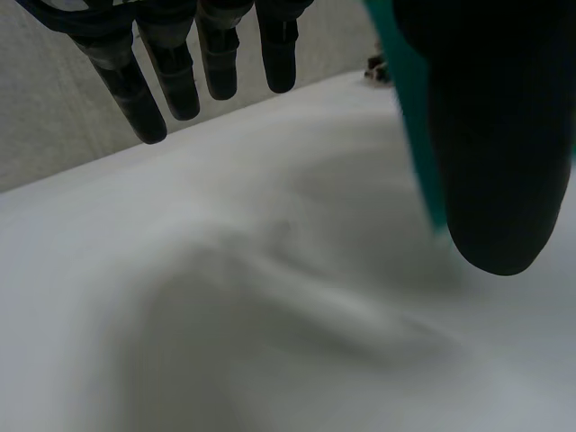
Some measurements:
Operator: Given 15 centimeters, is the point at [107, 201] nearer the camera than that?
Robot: nope
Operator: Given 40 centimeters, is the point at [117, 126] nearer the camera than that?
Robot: nope
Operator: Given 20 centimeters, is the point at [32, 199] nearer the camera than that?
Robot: nope
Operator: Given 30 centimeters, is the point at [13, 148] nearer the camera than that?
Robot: nope
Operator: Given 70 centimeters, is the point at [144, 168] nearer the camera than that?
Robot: yep
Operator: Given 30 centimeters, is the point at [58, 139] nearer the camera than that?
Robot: nope
